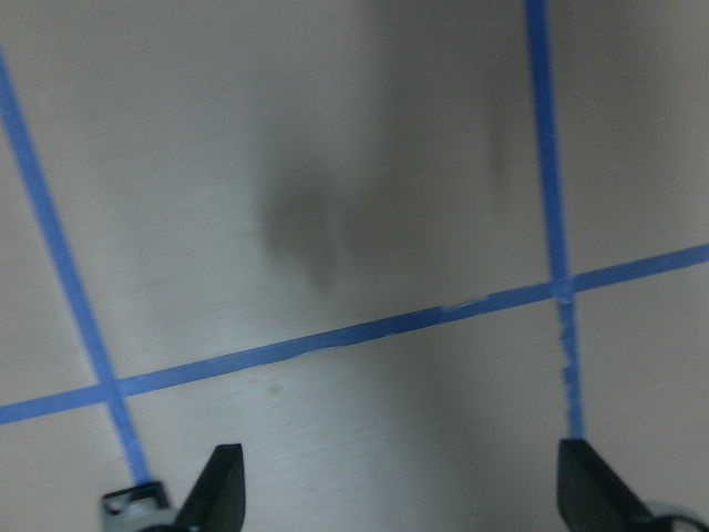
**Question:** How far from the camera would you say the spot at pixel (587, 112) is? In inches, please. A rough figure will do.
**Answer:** Approximately 10 inches.

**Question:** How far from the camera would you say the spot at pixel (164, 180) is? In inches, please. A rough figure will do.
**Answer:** Approximately 9 inches.

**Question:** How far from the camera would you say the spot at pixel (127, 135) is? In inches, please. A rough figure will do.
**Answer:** Approximately 9 inches.

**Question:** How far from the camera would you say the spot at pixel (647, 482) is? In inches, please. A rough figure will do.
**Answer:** Approximately 12 inches.

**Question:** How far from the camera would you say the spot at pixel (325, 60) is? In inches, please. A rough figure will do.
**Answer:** Approximately 9 inches.

